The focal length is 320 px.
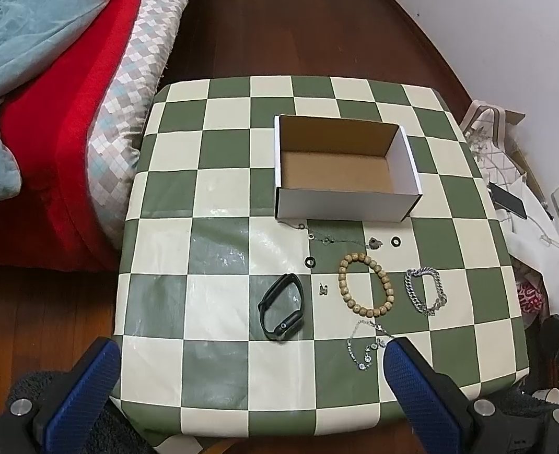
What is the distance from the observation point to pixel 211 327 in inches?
13.47

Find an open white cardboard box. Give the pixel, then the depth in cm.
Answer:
(343, 203), 37.8 cm

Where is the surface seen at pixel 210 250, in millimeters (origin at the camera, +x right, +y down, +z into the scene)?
(-84, 28, 385)

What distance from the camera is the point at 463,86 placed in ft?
3.838

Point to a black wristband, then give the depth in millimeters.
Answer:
(282, 313), 355 millimeters

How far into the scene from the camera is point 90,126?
0.433m

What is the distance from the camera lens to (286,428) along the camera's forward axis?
0.971 ft

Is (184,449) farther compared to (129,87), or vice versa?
(129,87)

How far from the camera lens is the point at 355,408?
1.009ft

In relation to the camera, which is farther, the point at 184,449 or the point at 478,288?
the point at 478,288

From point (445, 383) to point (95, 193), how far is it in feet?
1.669

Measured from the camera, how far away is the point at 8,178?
1.167 feet

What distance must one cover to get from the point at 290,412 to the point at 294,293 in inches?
5.39

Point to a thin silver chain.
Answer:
[367,344]

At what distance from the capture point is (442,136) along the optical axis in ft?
1.648

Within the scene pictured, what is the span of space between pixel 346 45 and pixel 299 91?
1.085 meters

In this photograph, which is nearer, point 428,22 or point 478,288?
point 478,288

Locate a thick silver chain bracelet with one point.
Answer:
[425,290]

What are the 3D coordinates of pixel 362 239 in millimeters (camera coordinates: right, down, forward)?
(107, 16, 403)

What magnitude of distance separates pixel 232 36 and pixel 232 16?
23.9 centimetres

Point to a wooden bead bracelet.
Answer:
[367,276]

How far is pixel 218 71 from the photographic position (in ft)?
3.942

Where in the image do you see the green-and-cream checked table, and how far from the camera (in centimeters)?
(196,299), 35.6 centimeters
